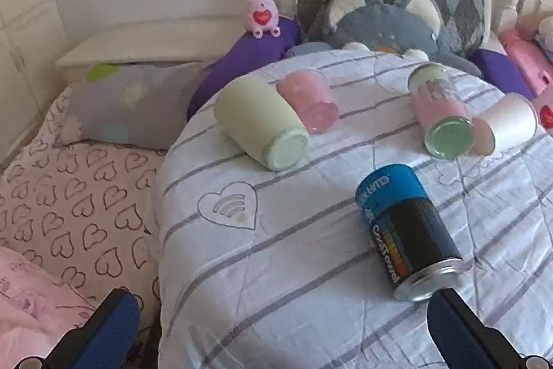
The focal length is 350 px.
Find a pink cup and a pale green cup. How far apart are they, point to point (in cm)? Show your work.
Pink cup: at (305, 89), depth ~ 41.9 cm
Pale green cup: at (249, 109), depth ~ 37.7 cm
Offset in the image plane ~ 7.5 cm
Depth offset = 41.9 - 37.7 = 4.2 cm
Total distance = sqrt(offset in the image plane**2 + depth offset**2) = sqrt(7.5**2 + 4.2**2) = 8.6 cm
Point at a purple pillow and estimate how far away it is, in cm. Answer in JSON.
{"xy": [249, 53], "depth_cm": 92.2}
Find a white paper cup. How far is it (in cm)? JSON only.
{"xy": [506, 124], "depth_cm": 37.0}
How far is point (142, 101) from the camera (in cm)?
107.7
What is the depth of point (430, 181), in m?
0.377
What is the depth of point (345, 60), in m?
0.574
